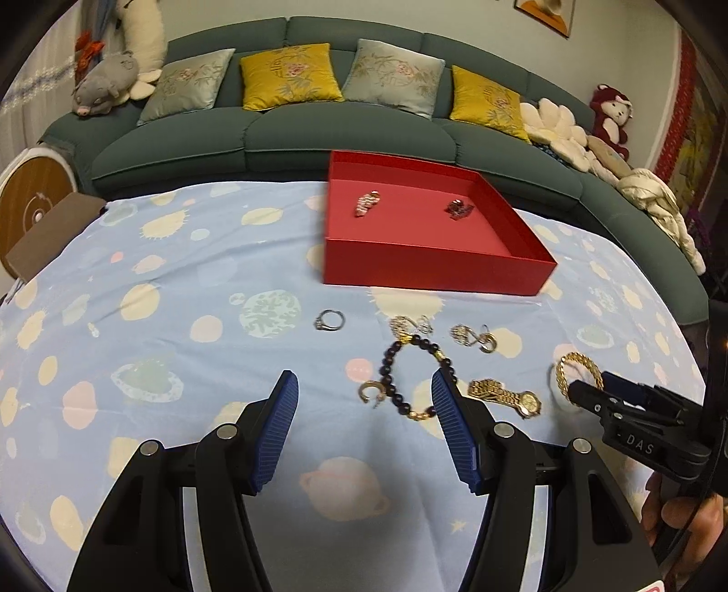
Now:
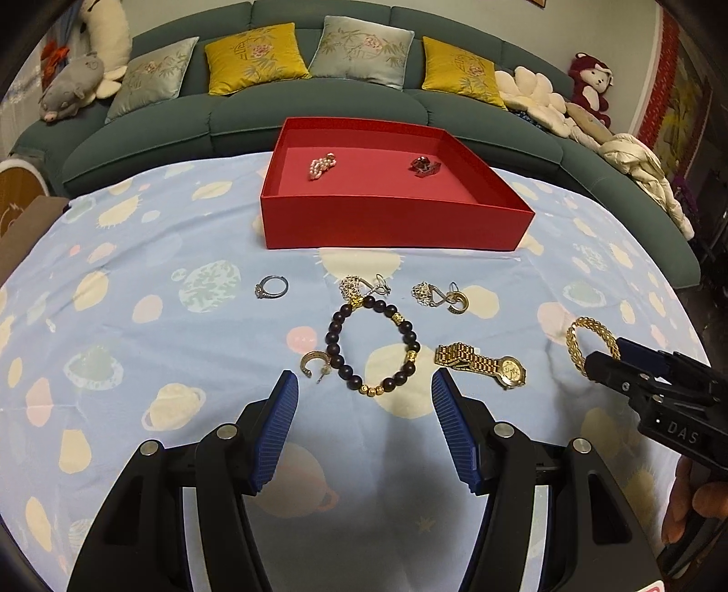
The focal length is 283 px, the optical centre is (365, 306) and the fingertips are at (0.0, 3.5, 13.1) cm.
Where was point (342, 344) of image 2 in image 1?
[394, 376]
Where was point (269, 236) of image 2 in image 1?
[327, 273]
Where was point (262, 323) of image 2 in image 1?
[322, 352]
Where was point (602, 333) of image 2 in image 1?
[590, 366]
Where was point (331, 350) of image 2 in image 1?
[385, 380]
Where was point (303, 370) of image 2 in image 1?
[361, 397]
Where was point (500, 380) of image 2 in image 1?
[520, 410]
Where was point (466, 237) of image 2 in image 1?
[496, 283]
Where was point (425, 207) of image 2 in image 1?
[464, 258]
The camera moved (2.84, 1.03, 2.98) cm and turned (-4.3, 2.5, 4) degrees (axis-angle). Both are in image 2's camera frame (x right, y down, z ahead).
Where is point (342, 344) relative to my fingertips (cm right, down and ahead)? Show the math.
Same point in image 1: (394, 376)
Lens distortion: small
Corrected for the turn = (394, 376) rotated by (4.3, -2.5, -4) degrees = (385, 352)
Disparity in x = 385 - 342 = 43 px
Pixels from centre = 385 - 365 = 20 px
Depth = (focal length * move right - pixels from centre * move ahead) / disparity = (283 * 2.84 - 20 * 2.98) / 43 = (803.72 - 59.6) / 43 = 744.12 / 43 = 17.3 cm
Right of the camera = (x - centre x) * depth / focal length = (342 - 365) * 17.3 / 283 = -1.4 cm
Down from the camera = (y - centre y) * depth / focal length = (344 - 306) * 17.3 / 283 = 2.3 cm
From the fingertips = (right, down, depth) - fingertips = (-1.4, 2.3, 17.3) - (0.0, 3.5, 13.1) = (-1.4, -1.2, 4.2) cm
If I closed now, would that point be between the fingertips? no
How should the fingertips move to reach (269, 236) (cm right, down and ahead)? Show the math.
Same point in image 1: (327, 273)
Lens distortion: too large to triangulate
Depth by eye ≈ 20.2 cm
Right of the camera ≈ -7.4 cm
Down from the camera ≈ -5.3 cm
From the fingertips = (right, down, depth) - fingertips = (-7.4, -5.3, 20.2) - (0.0, 3.5, 13.1) = (-7.4, -8.8, 7.1) cm
If I closed now, would that point be between the fingertips? no
